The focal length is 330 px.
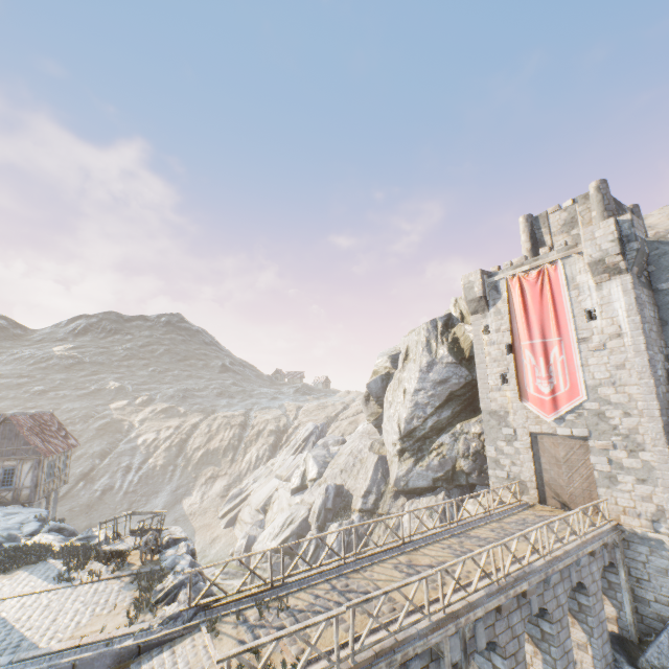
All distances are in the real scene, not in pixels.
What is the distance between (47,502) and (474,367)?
35.3m

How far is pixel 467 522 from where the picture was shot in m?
16.6

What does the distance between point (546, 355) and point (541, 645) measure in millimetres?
13071

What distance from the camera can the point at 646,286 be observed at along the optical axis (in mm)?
17359

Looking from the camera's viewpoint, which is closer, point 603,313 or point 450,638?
point 450,638

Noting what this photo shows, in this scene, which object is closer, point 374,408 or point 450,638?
point 450,638

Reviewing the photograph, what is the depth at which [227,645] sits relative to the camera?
8.64 m

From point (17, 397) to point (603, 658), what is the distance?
90.9 meters

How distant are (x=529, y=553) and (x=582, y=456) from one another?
8.30 metres

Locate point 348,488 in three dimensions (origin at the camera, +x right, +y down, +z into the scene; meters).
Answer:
(1.36, 14.81, 32.12)

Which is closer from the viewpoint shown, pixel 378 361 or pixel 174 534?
pixel 174 534

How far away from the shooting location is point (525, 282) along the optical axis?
66.9 ft

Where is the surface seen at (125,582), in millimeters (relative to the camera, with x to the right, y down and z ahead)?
(-7540, 8976, 12094)

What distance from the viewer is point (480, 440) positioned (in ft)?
78.2

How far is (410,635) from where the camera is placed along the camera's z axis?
8.75 meters

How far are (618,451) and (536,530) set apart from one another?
7.36 meters

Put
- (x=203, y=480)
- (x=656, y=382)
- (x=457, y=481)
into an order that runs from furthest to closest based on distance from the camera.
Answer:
(x=203, y=480) > (x=457, y=481) > (x=656, y=382)

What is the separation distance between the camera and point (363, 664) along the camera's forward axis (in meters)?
7.94

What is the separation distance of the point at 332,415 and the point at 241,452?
1936 cm

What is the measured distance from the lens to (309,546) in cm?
2864

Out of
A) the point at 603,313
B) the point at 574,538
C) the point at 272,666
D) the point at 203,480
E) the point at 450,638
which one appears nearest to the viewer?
the point at 272,666

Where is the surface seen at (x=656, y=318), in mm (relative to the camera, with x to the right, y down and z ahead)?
(16705, -839, 17328)

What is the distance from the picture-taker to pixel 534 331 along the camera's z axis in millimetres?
19750
